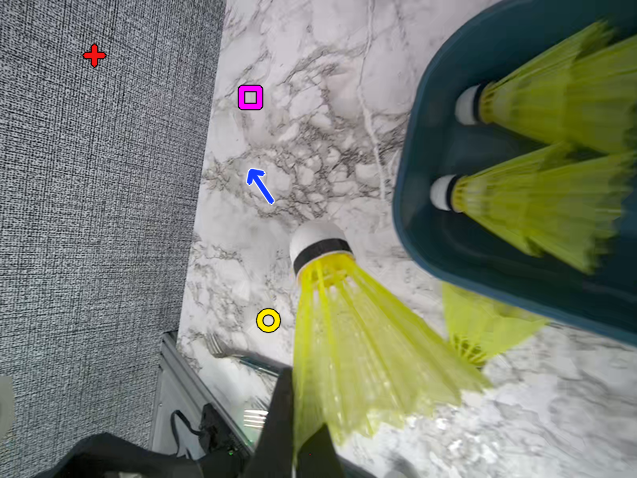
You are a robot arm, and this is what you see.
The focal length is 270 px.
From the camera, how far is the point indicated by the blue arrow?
~42.7 centimeters
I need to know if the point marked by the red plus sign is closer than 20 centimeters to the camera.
no
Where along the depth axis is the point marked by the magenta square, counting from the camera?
~43.7 centimeters
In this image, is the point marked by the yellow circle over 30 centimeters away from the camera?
yes
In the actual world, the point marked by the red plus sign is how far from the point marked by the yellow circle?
~50.9 centimeters
